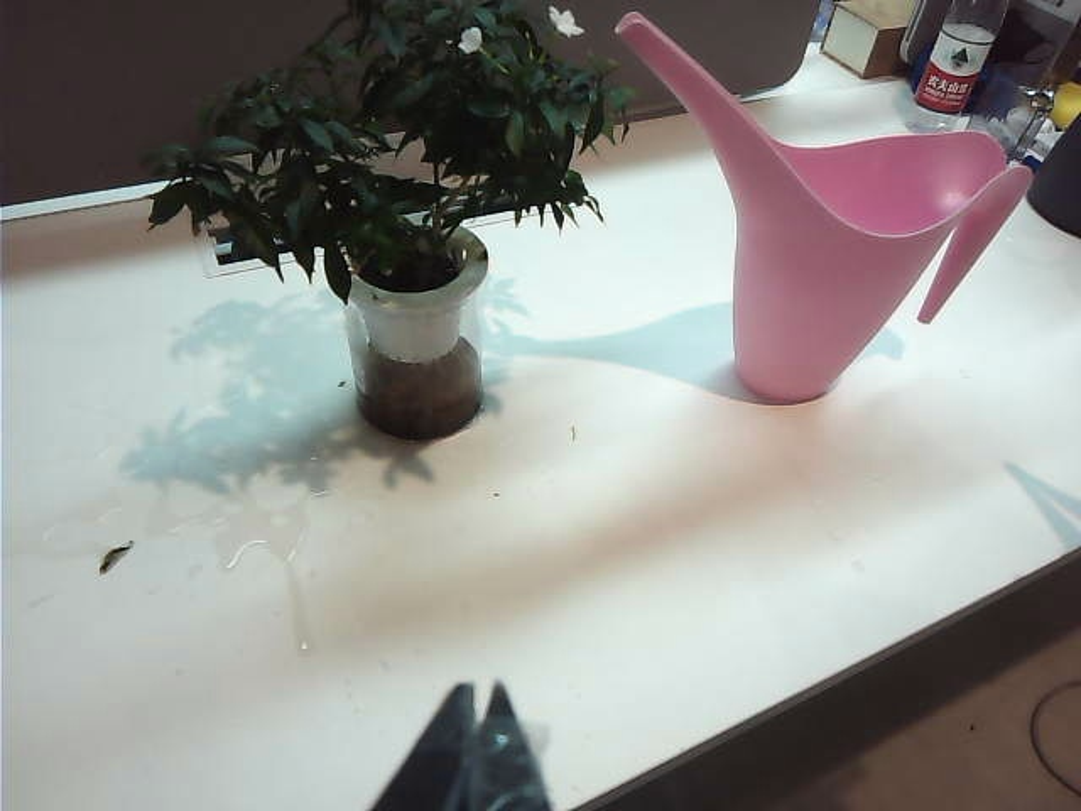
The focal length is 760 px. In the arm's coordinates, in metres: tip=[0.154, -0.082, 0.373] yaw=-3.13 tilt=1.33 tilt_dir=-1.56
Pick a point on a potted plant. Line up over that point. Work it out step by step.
Potted plant: pixel (460, 76)
Going straight down, the gripper lands: below the picture
Error right in the picture ≈ -0.046 m
Error up in the picture ≈ 0.390 m
Picture right, in the arm's axes = (cos(yaw), sin(yaw)) = (cos(-3.13), sin(-3.13)) = (-1.000, -0.012)
Picture up, in the arm's axes = (-sin(yaw), cos(yaw)) = (0.012, -1.000)
Move = error right × picture right + error up × picture up = -0.046 × (-1.000, -0.012) + 0.390 × (0.012, -1.000) = (0.051, -0.389) m
New position = tip + move = (0.154, -0.082) + (0.051, -0.389) = (0.205, -0.471) m
Length of the move = √(0.051² + (-0.389)²) = 0.392 m
Lined up before the move (within 0.02 m)? 0.392 ≥ 0.02, so no
